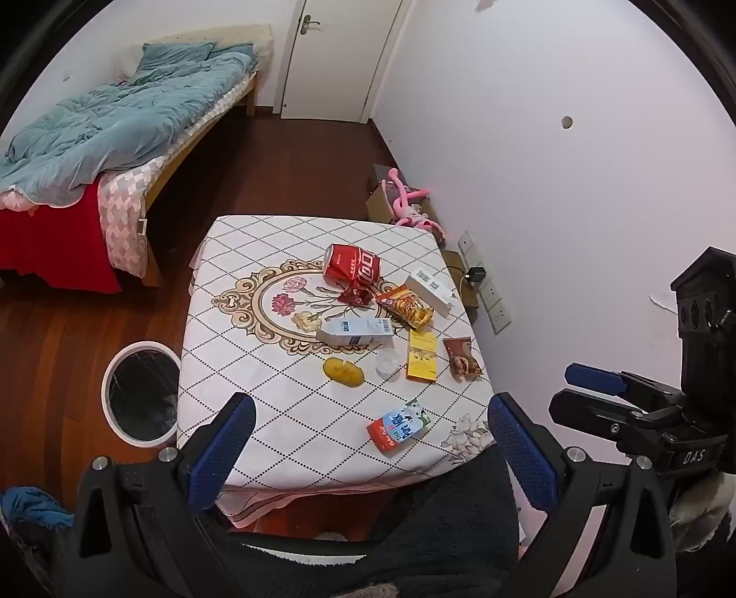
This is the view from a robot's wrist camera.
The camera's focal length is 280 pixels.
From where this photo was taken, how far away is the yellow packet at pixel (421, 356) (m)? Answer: About 0.502 metres
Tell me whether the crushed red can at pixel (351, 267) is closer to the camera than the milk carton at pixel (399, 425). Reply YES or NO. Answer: NO
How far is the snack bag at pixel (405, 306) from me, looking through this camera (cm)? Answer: About 53.5 centimetres
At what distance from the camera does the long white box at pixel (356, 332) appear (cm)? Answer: About 46.8 centimetres
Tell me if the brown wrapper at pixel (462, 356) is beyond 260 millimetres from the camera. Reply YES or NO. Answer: YES
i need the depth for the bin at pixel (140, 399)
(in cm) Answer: About 55.0 centimetres
